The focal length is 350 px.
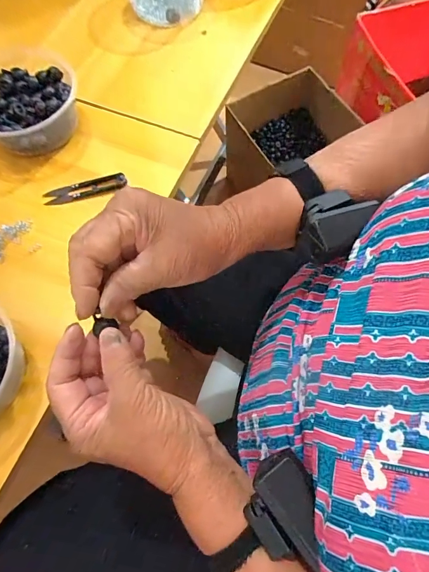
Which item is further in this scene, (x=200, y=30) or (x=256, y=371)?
(x=200, y=30)

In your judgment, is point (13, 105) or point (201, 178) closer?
point (13, 105)

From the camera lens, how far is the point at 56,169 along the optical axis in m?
0.48

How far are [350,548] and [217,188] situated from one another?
0.99 metres

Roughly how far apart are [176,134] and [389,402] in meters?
0.45

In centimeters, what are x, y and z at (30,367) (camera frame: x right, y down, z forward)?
(-19.2, 8.7, 38.0)

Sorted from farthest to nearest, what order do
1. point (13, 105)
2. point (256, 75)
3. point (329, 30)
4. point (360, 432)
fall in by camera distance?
point (256, 75), point (329, 30), point (13, 105), point (360, 432)

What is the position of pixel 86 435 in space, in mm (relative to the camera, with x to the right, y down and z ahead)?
(-84, 100, 234)

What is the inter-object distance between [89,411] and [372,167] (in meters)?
0.27

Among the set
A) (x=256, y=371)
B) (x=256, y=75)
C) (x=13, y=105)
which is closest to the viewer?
(x=256, y=371)

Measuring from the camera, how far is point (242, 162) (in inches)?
38.53

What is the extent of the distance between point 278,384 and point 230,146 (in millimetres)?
801

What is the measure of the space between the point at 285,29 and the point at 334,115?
35.2 cm

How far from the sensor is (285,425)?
255 millimetres

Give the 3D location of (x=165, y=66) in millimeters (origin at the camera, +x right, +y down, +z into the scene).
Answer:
(-74, -338, 586)

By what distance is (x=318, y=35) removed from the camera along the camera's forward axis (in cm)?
111.4

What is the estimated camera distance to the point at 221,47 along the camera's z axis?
23.32 inches

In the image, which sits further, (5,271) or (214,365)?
(214,365)

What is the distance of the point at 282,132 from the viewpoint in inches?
38.41

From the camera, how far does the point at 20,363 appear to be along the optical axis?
1.173ft

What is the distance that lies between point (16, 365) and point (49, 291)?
9.4cm

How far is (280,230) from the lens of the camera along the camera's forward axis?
10.90 inches

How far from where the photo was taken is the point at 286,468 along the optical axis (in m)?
0.21
